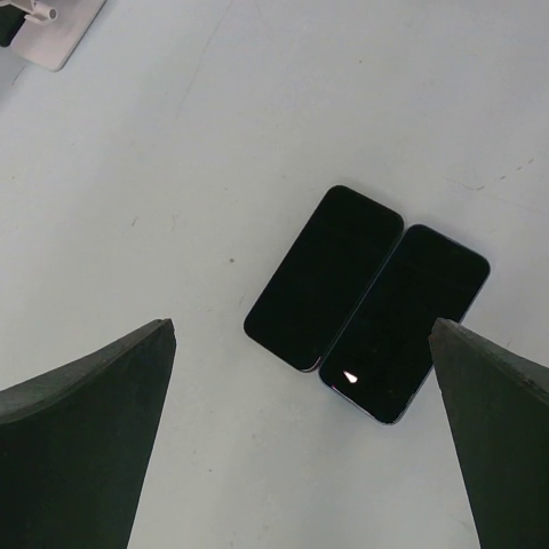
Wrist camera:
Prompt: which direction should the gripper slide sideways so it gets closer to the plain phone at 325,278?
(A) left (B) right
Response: B

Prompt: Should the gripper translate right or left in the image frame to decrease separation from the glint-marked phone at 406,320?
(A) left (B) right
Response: B

